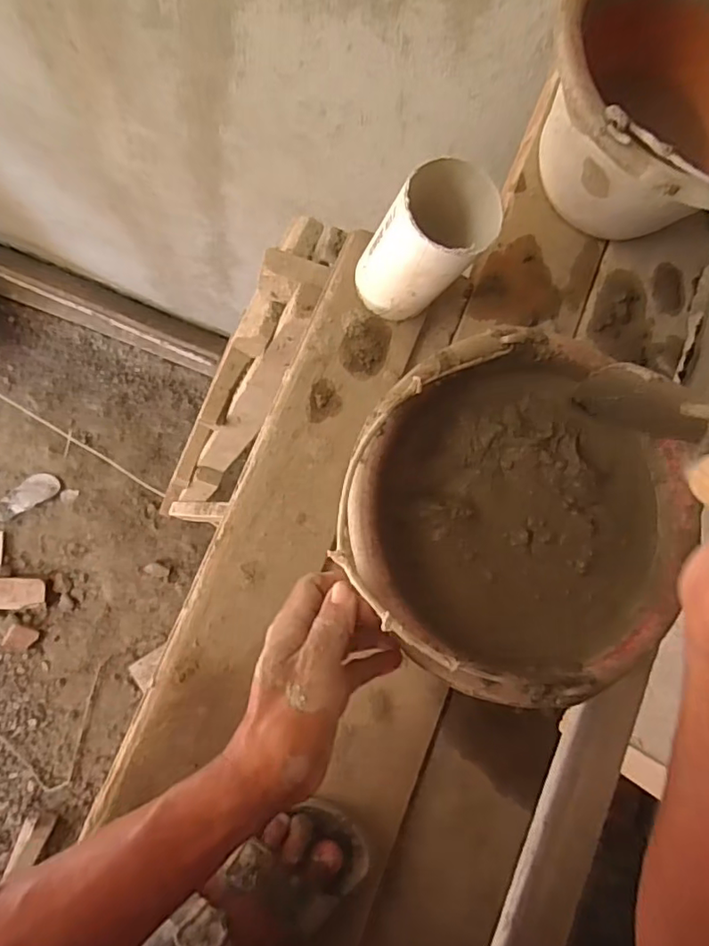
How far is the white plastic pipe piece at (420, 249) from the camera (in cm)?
47.0
